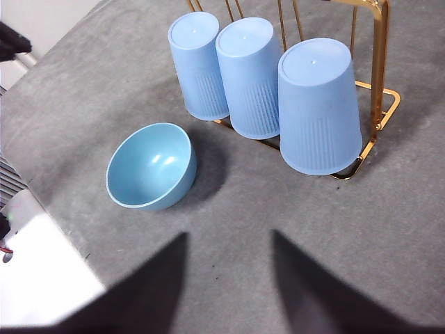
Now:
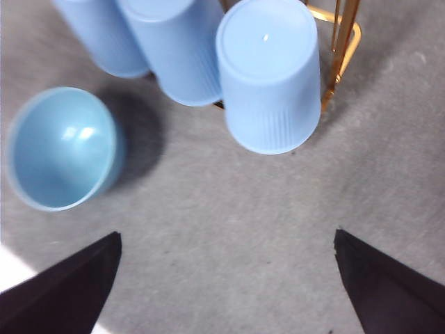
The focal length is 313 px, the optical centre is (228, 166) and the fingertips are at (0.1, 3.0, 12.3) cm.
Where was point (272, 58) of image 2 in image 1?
[317, 72]
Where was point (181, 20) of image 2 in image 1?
[256, 57]
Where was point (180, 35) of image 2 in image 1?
[253, 69]
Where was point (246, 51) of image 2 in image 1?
[299, 69]
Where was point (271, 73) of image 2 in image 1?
[315, 80]
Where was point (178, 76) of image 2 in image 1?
[247, 106]
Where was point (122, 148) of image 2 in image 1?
[193, 170]
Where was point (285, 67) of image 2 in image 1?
[326, 76]
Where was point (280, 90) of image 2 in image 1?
[322, 93]
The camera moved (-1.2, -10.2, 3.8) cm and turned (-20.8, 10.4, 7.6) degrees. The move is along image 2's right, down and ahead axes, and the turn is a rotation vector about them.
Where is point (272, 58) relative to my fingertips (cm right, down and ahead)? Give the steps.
In image 1: (317, 72)
Lens distortion: small
With the camera's turn undone = (317, 72) rotated by (20.8, -10.4, -7.6) degrees = (246, -78)
Parallax in y = -78 - 58 = -136 px
Pixels from centre = -78 - 166 = -244 px
Depth = (focal length · move down - pixels from centre · move ahead) / parallax = (313 · (-10.2) - (-244) · 3.8) / (-136) = (-3192.6 - (-927.2)) / (-136) = -2265.4 / (-136) = 16.7 cm
Right of the camera = (x - centre x) · depth / focal length = (272 - 228) · 16.7 / 313 = 2.3 cm
Down from the camera = (y - centre y) · depth / focal length = (58 - 166) · 16.7 / 313 = -5.8 cm
Offset = (right, down, depth) - fingertips = (2.3, -5.8, 16.7) - (0.1, 3.0, 12.3) = (2.2, -8.8, 4.4) cm
Is that point where the fingertips would close? no
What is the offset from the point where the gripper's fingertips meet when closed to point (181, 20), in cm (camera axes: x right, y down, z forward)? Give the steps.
In image 1: (256, 57)
Lens distortion: small
With the camera's turn undone = (256, 57) rotated by (20.8, -10.4, -7.6) degrees = (171, -97)
Parallax in y = -97 - 20 = -117 px
Pixels from centre = -97 - 166 = -263 px
Depth = (focal length · move down - pixels from centre · move ahead) / parallax = (313 · (-10.2) - (-263) · 3.8) / (-117) = (-3192.6 - (-999.4)) / (-117) = -2193.2 / (-117) = 18.7 cm
Right of the camera ≈ -2.7 cm
Down from the camera ≈ -8.6 cm
Offset = (right, down, depth) - fingertips = (-2.7, -8.6, 18.7) - (0.1, 3.0, 12.3) = (-2.8, -11.6, 6.4) cm
Is that point where the fingertips would close? no
